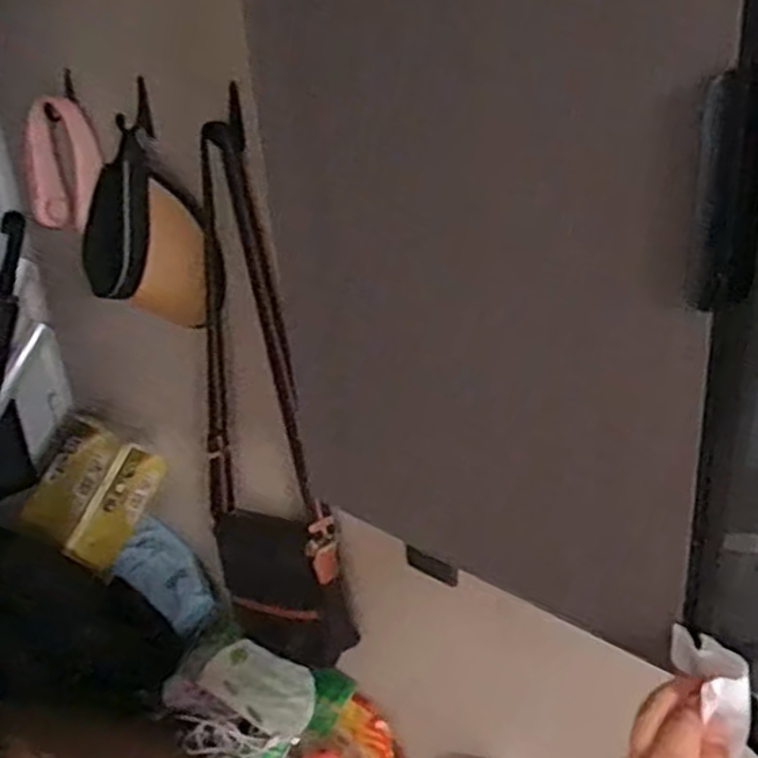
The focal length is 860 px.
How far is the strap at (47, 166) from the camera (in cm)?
127.6
